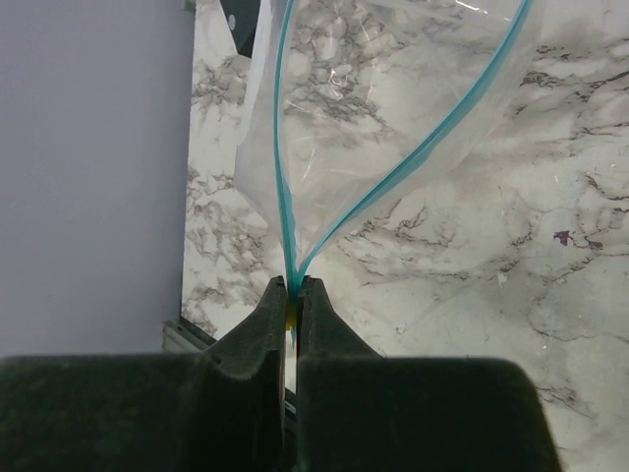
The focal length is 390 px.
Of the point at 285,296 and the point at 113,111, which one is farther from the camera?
the point at 113,111

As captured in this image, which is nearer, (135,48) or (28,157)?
(28,157)

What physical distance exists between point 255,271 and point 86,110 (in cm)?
34.4

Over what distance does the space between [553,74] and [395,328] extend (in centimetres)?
21.3

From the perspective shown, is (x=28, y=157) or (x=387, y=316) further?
(x=28, y=157)

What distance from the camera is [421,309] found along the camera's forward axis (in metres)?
0.304

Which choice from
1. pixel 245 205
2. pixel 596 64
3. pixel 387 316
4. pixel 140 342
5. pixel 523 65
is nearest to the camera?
pixel 596 64

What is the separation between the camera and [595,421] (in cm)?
22.3

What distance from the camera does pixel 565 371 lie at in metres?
0.233

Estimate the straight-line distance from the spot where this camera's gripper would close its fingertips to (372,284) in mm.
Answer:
198

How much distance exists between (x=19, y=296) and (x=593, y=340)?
0.644 meters

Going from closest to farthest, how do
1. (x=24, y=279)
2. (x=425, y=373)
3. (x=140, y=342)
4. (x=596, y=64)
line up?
(x=425, y=373) → (x=596, y=64) → (x=24, y=279) → (x=140, y=342)

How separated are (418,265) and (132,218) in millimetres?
482

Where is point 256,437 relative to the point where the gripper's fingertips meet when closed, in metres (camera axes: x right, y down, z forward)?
(-0.003, 0.010, -0.092)

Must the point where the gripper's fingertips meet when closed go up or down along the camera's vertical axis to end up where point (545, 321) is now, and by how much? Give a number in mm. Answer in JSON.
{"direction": "down", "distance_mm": 32}

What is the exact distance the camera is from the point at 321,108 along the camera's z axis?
37.9 cm

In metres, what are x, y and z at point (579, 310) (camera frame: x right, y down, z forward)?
(0.156, 0.042, 0.227)

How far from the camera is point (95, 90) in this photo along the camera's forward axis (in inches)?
21.46

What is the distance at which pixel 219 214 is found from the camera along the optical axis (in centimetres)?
52.7

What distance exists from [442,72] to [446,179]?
0.080 metres

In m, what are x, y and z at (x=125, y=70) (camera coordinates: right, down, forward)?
(-0.286, -0.250, 0.566)

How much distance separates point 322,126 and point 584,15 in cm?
21.8

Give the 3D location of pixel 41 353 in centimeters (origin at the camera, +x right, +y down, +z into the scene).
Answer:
(-40.0, 16.6, 55.1)

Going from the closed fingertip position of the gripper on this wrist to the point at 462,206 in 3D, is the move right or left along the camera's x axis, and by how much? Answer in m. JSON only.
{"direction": "right", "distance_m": 0.110}

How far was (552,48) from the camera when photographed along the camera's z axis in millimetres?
233

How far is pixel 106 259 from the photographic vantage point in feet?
1.934

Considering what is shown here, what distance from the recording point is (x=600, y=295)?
21.9 cm
